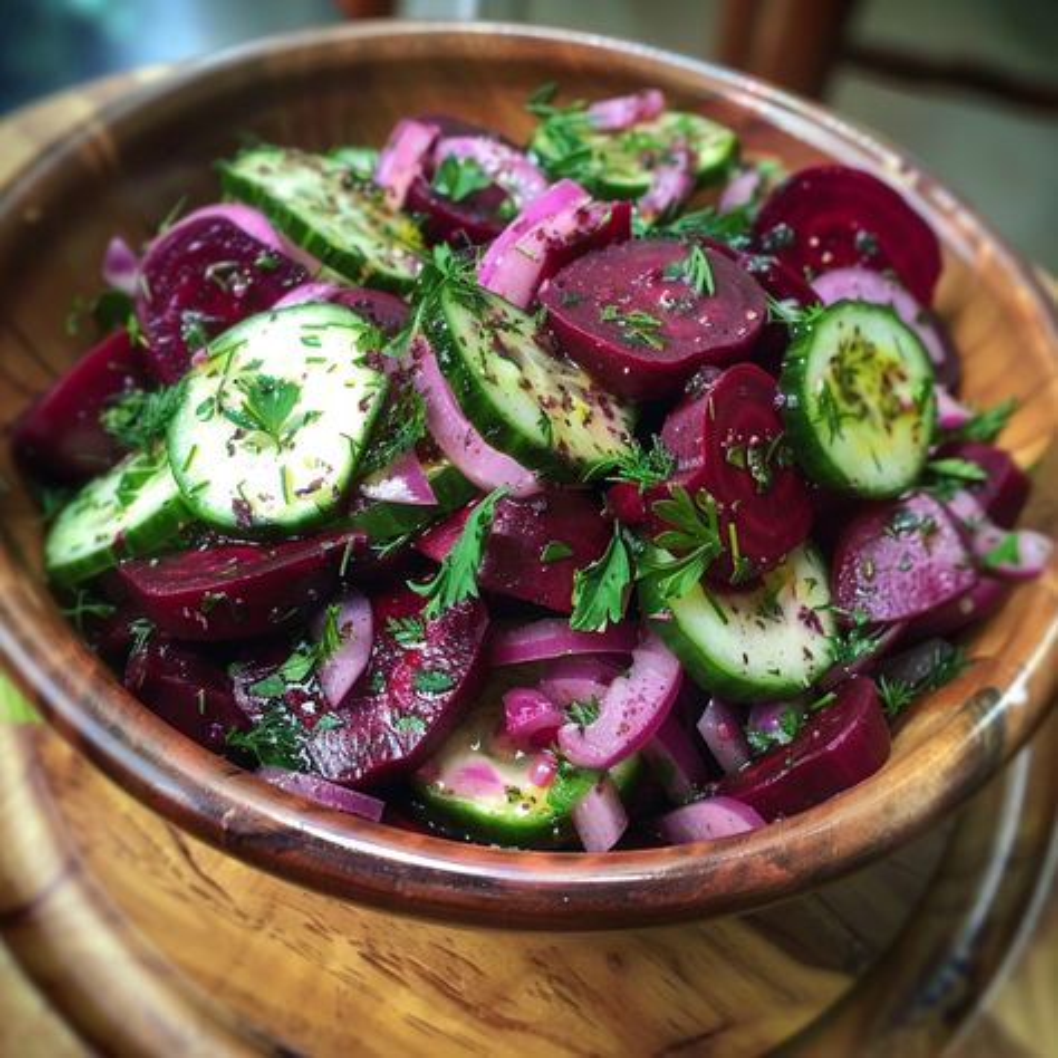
Operator: From the sliced cucumber with green skin at (275, 418), how far is the salad in bowl at (530, 474) in centimeters? Roughly is fine.
Robot: 6
Operator: I want to know how far the beetroot slice at (237, 585) is from the camera. Give it in centimeters. Roughly is fine.
Robot: 41
Operator: What depth would a depth sensor at the camera report for the sliced red onion at (465, 434) in centimeters? Roughly is fine.
Robot: 41
Operator: farther from camera: the sliced cucumber with green skin at (275, 418) or the spot at (405, 166)?
Robot: spot at (405, 166)
Operator: Work out how far the fresh herb garnish at (460, 561) is from the camera's viewpoint. Give it in centimeters. Roughly is fine.
Robot: 40
Operator: Could you estimate how far the salad in bowl is from the camera in centimeters? Roughly is fine.
Robot: 41
Operator: distance camera the spot at (601, 521)
Give it in centimeters. Roughly is fine.
Robot: 42
Operator: Camera-to-spot at (483, 429) range in centimeters? Roughly is fine.
Robot: 40
